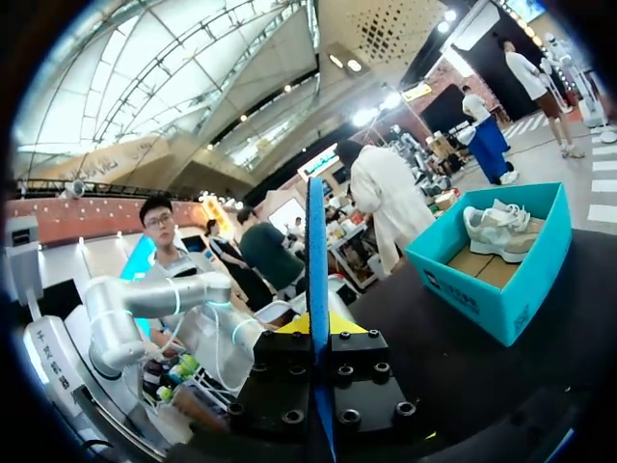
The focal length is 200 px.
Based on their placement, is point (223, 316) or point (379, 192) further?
point (379, 192)

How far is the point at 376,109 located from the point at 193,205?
20.178 ft

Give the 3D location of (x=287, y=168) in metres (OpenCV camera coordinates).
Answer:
(-1.255, -2.518, 7.057)

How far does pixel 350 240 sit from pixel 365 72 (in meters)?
5.697

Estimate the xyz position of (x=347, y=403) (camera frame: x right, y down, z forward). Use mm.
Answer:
(9, 56, 51)

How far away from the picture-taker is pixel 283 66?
13.045 ft

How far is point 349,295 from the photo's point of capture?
144.2cm

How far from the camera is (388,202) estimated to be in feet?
3.888

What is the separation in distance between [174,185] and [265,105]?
3.574m

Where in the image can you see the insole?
[317,251]

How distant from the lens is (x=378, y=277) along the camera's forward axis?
2.377 metres

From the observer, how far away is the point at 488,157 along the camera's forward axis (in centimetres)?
194.0

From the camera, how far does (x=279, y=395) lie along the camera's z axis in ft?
0.176

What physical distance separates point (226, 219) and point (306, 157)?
12.111 ft

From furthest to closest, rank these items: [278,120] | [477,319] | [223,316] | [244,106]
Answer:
1. [278,120]
2. [244,106]
3. [223,316]
4. [477,319]

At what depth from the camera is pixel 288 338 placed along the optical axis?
0.082 m

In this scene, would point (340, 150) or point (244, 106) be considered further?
point (244, 106)

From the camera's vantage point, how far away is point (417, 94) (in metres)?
4.519
